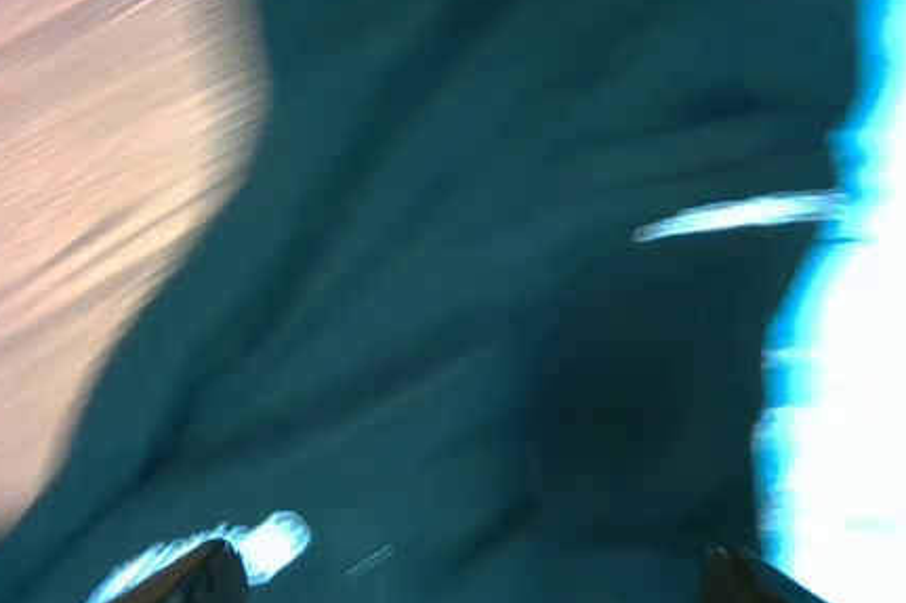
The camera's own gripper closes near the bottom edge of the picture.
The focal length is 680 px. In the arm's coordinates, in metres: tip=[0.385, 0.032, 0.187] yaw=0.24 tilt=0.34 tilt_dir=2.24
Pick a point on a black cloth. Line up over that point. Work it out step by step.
Black cloth: at (497, 314)
Going straight down, the gripper lands at: (538, 355)
Error right in the picture ≈ -0.017 m
Error up in the picture ≈ 0.018 m
Picture right, in the arm's axes = (cos(yaw), sin(yaw)) = (cos(0.24), sin(0.24)) = (0.971, 0.238)
Picture up, in the arm's axes = (-sin(yaw), cos(yaw)) = (-0.238, 0.971)
Move = error right × picture right + error up × picture up = -0.017 × (0.971, 0.238) + 0.018 × (-0.238, 0.971) = (-0.021, 0.013) m
New position = tip + move = (0.385, 0.032) + (-0.021, 0.013) = (0.364, 0.045) m
Distance to move = √((-0.021)² + 0.013²) = 0.025 m
Lined up before moving (within 0.02 m)? 0.025 ≥ 0.02, so no
